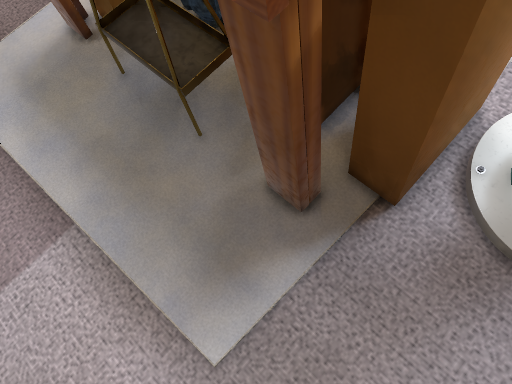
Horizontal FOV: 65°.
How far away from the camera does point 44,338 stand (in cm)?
116.2

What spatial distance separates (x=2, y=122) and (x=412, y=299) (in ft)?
5.04

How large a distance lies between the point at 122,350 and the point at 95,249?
0.32 metres

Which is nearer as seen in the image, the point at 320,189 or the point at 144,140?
the point at 320,189

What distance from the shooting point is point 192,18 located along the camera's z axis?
4.234 feet

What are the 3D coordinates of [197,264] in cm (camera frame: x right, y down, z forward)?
(-17.1, 21.2, 118.1)

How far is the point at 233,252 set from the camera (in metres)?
1.18

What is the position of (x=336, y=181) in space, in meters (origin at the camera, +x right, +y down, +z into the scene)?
(0.244, -0.032, 1.227)

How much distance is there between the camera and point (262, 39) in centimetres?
62.2

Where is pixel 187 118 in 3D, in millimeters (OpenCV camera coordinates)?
(-238, -255, 1404)

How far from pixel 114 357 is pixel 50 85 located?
1057 millimetres

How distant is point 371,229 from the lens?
3.797ft

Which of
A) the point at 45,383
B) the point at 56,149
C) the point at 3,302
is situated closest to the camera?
the point at 45,383

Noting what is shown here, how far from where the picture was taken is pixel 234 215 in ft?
4.03

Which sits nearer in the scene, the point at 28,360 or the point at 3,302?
the point at 28,360

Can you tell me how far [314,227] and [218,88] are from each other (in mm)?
619

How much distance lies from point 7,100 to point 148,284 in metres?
0.98

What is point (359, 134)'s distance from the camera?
3.324ft

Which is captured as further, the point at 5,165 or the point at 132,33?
the point at 5,165

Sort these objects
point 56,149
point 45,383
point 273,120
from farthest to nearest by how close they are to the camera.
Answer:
1. point 56,149
2. point 45,383
3. point 273,120

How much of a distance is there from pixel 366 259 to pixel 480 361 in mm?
357

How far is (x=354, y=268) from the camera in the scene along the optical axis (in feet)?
3.67

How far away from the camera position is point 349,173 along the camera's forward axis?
122.6cm
